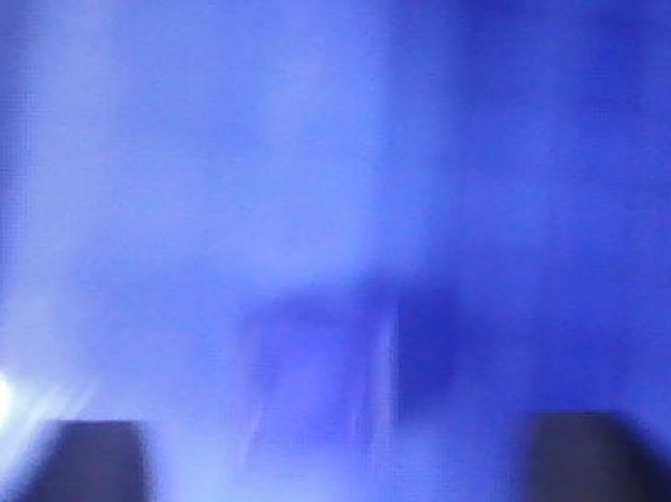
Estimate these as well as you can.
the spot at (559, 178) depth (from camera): 32.0 centimeters
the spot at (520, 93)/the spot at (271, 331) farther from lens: the spot at (520, 93)
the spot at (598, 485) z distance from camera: 9.3 centimeters
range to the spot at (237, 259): 29.9 centimeters
